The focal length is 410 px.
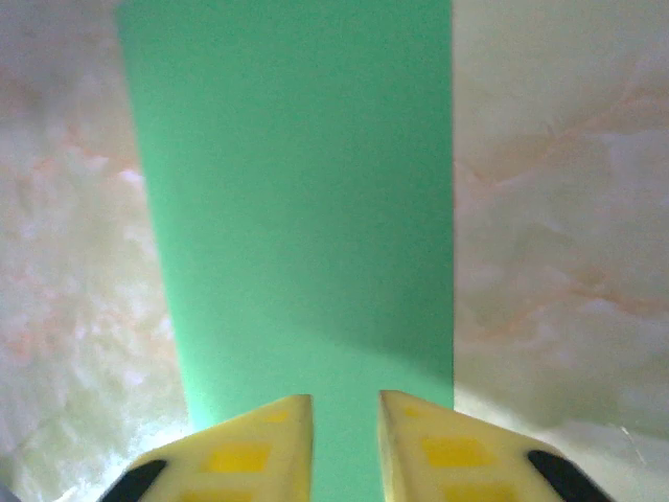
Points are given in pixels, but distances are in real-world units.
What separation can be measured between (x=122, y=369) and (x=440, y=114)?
0.171 meters

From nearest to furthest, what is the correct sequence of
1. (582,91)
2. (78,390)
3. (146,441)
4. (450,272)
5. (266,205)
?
(582,91), (450,272), (266,205), (146,441), (78,390)

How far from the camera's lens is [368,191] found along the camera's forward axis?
10.0 centimetres

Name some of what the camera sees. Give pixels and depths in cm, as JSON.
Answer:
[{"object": "paper", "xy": [303, 210], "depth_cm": 11.0}]

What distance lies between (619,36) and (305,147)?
6.8 centimetres

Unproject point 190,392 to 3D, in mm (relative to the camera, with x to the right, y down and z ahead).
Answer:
(-58, 55, 159)

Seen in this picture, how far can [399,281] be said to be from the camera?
102 mm

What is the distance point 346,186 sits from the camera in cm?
10.2

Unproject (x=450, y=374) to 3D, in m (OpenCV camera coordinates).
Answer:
(0.028, 0.031, 0.101)

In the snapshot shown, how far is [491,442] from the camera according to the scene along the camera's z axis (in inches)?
2.64

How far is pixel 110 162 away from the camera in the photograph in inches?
5.81

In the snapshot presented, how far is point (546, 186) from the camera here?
0.080 m

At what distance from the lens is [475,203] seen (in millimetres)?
88

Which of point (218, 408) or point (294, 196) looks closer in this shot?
point (294, 196)

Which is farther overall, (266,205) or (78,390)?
(78,390)

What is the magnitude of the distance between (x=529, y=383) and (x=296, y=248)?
67mm

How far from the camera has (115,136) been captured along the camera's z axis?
14.2 cm

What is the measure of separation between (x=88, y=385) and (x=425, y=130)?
205mm
